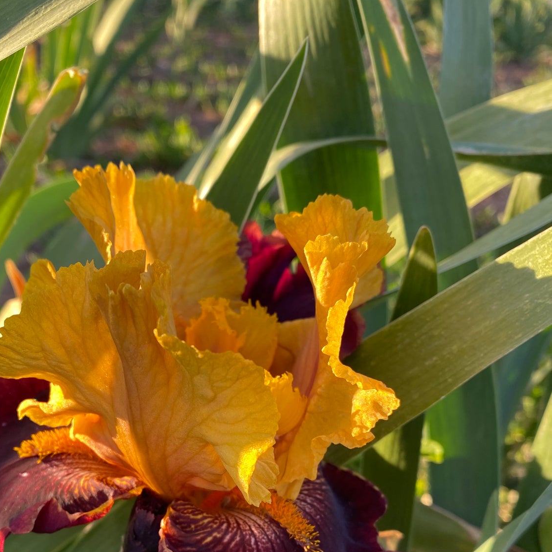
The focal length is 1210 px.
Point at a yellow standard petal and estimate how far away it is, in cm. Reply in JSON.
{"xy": [140, 380], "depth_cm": 27.2}
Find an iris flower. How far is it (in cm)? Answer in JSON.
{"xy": [203, 459], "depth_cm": 28.0}
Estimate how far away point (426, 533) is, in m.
0.360
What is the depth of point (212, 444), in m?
0.272
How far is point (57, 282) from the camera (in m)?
0.269
